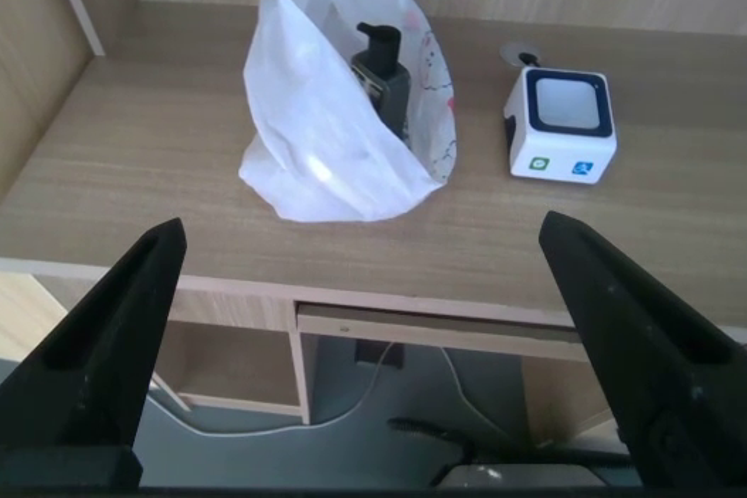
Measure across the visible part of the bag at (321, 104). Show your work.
True size ≈ 21.1 cm
Endpoints: (250, 104), (451, 104)
Size in the image = 451 - 250 = 201 px
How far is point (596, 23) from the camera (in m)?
0.660
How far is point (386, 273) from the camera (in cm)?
44.2
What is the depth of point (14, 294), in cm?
68.5
